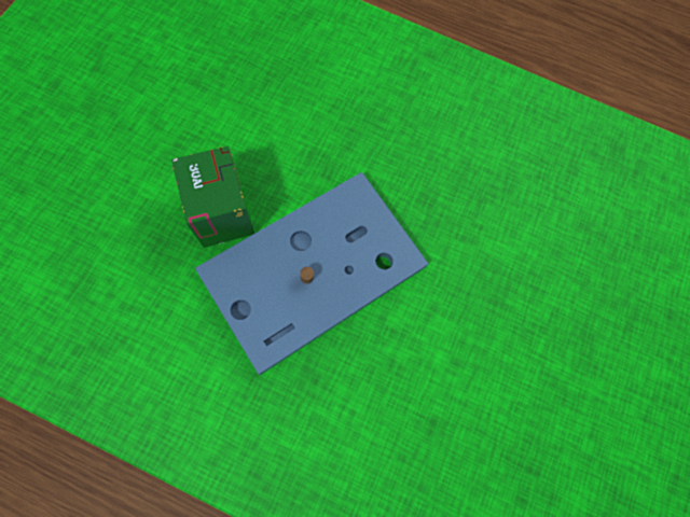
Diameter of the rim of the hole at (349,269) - 1 cm
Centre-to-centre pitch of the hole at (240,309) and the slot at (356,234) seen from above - 13 cm
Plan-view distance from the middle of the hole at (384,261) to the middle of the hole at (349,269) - 3 cm
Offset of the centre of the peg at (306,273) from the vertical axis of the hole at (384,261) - 8 cm
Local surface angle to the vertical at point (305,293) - 90 degrees
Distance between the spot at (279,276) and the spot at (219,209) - 8 cm
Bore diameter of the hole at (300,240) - 2 cm
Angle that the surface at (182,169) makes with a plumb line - 90 degrees
